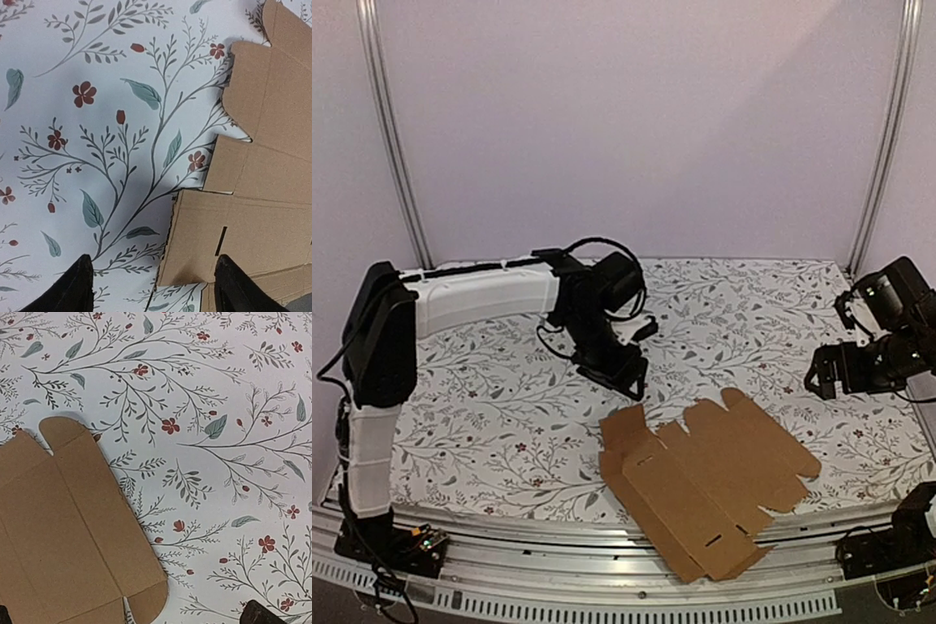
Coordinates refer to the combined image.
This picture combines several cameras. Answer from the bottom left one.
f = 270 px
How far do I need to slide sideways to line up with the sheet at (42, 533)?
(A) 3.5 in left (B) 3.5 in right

(A)

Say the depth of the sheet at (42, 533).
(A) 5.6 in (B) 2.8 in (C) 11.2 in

(C)

